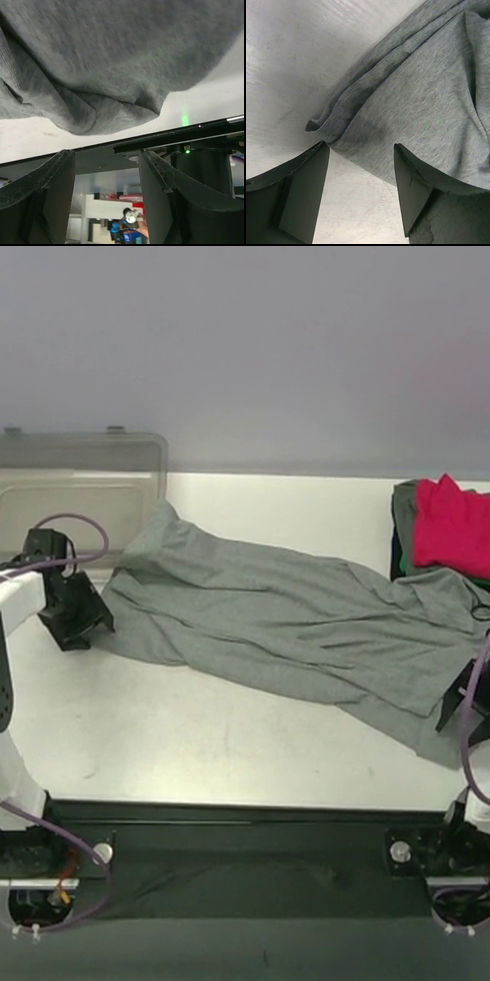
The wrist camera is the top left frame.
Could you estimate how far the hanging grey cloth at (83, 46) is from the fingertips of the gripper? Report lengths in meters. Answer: 0.077 meters
